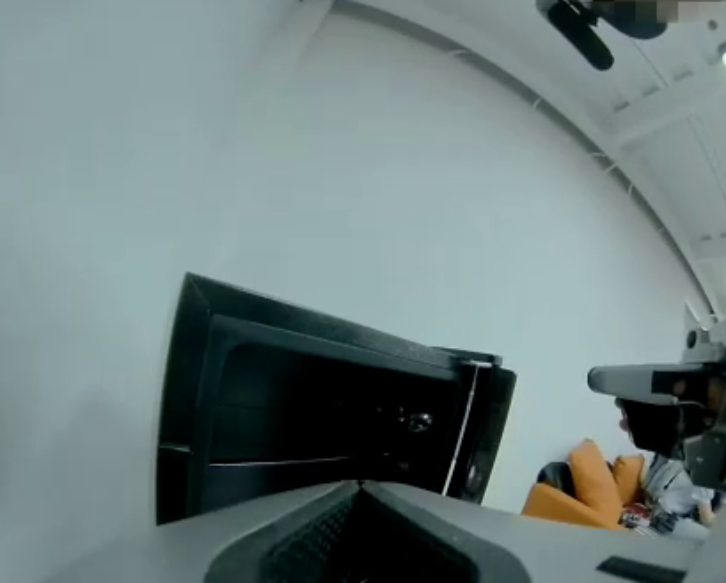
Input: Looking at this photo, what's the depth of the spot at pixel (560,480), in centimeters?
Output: 99.2 cm
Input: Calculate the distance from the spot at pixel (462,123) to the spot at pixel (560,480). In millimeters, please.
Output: 1865 mm
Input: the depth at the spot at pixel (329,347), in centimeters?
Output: 21.5 cm
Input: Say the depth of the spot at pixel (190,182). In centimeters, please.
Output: 75.0 cm
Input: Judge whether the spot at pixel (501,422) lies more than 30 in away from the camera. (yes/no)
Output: no
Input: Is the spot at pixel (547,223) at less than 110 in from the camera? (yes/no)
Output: yes
